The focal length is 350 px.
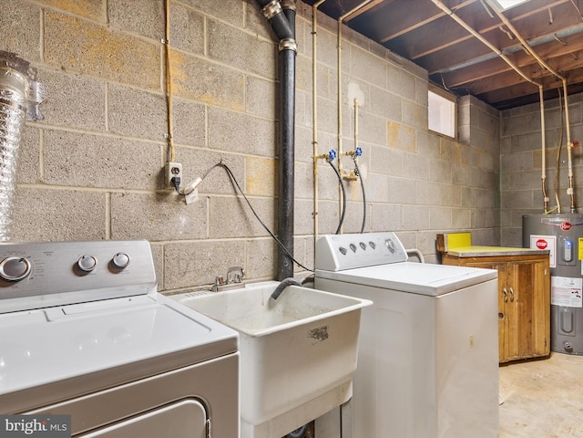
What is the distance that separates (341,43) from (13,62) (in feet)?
5.36

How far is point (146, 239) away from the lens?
1274mm

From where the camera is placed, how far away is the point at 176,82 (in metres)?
1.40

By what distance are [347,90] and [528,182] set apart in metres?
2.55

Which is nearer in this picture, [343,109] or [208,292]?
[208,292]

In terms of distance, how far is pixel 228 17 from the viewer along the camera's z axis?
156 centimetres

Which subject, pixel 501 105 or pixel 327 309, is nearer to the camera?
pixel 327 309

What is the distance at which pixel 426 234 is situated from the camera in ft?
8.80

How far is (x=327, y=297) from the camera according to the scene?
1.37 meters

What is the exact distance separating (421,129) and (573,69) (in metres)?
1.42

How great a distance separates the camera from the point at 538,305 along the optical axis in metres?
2.84

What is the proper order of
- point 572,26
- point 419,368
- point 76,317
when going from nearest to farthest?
point 76,317
point 419,368
point 572,26

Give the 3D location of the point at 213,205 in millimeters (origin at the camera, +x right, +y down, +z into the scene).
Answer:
(-339, -57, 1512)

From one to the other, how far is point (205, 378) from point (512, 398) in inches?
95.2

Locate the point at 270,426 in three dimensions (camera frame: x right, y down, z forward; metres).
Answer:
(-0.06, 0.62, 1.04)

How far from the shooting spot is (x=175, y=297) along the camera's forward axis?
4.27 feet

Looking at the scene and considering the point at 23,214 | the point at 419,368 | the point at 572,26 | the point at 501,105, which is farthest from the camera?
the point at 501,105

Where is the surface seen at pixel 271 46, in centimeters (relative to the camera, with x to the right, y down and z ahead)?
(-10, -85, 172)

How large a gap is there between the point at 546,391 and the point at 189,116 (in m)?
2.81

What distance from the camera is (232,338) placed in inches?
28.9

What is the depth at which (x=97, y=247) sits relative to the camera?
1.04 meters

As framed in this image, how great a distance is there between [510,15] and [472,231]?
5.89ft

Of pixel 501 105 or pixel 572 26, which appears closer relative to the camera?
pixel 572 26
